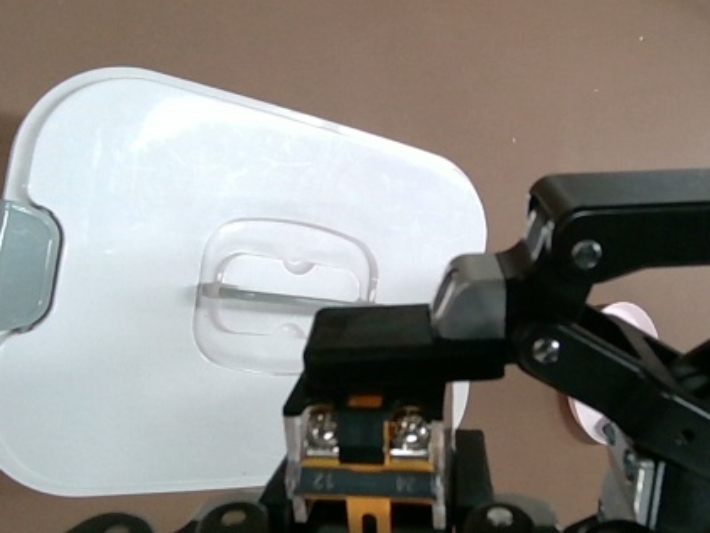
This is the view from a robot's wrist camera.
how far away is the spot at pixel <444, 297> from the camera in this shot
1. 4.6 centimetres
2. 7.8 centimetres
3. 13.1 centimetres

3.

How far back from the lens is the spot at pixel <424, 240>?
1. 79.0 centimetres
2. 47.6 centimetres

2.

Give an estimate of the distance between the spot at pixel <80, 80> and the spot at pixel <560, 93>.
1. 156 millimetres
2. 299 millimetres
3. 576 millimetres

3.

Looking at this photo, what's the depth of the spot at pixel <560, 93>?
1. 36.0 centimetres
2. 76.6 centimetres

2.

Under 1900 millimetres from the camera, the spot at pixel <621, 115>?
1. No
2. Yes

2.

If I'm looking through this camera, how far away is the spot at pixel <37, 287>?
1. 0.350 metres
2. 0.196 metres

1.

